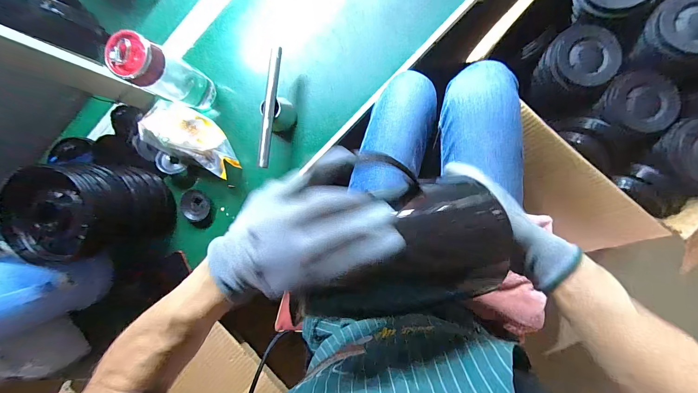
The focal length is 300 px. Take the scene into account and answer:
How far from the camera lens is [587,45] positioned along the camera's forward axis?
53.4 centimetres

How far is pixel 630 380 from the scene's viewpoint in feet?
0.89

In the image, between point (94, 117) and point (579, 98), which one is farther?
point (94, 117)

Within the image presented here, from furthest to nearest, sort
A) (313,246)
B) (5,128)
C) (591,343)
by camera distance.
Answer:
(5,128), (591,343), (313,246)

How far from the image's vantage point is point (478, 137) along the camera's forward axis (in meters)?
0.41

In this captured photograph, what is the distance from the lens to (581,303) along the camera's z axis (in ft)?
0.91

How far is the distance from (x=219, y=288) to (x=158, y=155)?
16.82 inches

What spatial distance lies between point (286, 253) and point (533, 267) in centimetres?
24.7

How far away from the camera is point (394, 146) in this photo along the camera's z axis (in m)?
0.47

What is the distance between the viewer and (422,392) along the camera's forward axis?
23.2 cm

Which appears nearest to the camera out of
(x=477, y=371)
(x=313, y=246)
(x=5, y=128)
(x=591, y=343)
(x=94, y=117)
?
(x=313, y=246)

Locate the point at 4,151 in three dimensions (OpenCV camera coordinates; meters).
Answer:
(-0.552, -0.072, 0.474)

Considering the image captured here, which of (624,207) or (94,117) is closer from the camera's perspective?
(624,207)

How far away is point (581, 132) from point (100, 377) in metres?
0.78

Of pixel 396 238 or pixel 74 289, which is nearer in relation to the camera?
pixel 396 238

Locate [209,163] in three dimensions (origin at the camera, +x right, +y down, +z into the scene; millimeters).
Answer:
(-250, -58, 528)

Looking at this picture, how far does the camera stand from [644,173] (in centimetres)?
53.8

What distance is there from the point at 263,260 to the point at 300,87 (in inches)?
17.04

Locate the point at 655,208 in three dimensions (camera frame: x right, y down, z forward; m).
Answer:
(0.559, 0.022, 0.538)

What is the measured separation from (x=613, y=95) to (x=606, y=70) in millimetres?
46

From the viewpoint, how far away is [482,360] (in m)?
0.26

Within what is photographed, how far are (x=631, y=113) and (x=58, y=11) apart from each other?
103.6 cm

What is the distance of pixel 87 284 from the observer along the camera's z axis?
0.54m
